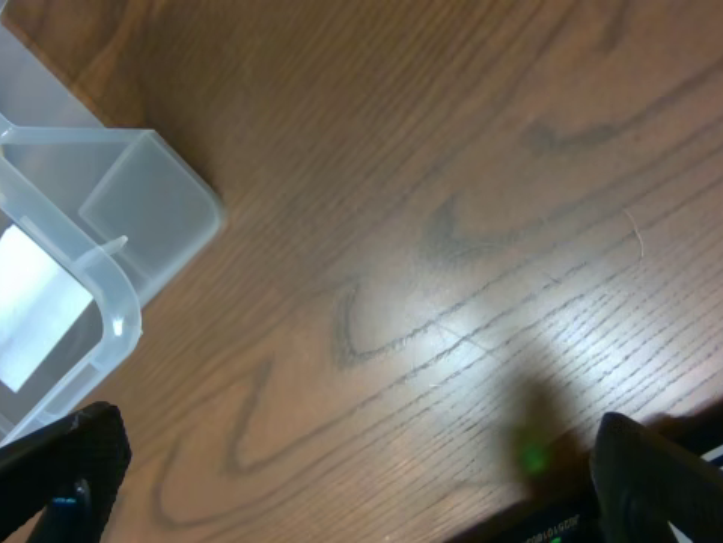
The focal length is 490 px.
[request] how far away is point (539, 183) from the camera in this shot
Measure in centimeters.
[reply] 25.8 centimeters.
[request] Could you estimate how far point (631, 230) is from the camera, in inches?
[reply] 10.3 inches.
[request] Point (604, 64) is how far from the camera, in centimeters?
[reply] 23.4 centimeters.
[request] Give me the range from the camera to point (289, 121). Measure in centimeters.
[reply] 26.5 centimeters.
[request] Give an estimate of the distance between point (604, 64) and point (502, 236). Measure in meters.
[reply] 0.096 meters.
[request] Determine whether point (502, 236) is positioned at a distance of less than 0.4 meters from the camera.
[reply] Yes.
